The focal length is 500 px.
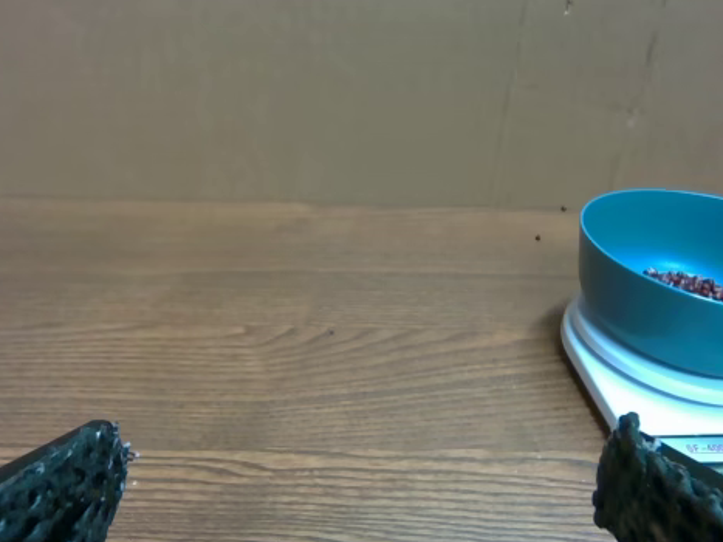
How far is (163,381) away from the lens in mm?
350

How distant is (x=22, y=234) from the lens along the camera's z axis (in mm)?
537

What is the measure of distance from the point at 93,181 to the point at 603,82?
1.976 ft

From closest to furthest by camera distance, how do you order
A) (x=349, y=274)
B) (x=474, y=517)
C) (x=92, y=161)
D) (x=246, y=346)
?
(x=474, y=517) < (x=246, y=346) < (x=349, y=274) < (x=92, y=161)

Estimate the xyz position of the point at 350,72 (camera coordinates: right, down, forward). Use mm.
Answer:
(-11, -215, 544)

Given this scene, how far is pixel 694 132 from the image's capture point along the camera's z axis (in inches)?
22.57

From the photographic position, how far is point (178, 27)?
0.523m

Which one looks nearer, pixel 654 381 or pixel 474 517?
pixel 474 517

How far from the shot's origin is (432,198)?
619 mm

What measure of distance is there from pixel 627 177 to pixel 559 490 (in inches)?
17.84

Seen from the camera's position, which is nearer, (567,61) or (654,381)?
(654,381)

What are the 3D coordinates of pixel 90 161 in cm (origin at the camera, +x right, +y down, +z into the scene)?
(-32.0, -12.9, 59.8)

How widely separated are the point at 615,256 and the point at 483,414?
0.176 meters

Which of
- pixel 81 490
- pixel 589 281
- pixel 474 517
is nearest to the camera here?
pixel 81 490

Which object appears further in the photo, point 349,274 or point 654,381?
point 349,274

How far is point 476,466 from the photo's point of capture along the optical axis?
29.1cm

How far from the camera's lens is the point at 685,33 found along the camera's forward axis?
520 mm

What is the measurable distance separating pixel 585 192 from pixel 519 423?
0.392 m

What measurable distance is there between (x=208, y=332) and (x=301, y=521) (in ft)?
0.596

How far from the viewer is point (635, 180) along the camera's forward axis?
1.981 feet

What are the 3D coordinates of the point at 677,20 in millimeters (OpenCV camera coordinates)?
(330, -261, 514)

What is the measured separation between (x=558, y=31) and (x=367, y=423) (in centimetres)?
45.0

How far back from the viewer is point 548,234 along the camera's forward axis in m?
0.559
